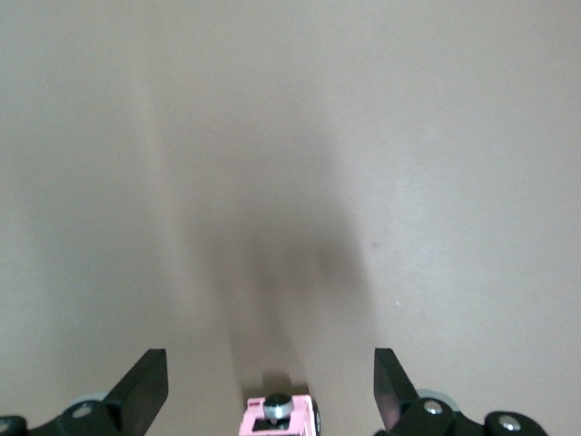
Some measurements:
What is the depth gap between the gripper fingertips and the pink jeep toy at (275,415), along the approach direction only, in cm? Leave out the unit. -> 7.3
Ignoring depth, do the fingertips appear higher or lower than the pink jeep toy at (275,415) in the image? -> higher
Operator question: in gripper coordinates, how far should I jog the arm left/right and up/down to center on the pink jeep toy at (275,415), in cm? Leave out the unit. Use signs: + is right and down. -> -0.2, 7.9
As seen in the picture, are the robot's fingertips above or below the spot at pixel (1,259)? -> below
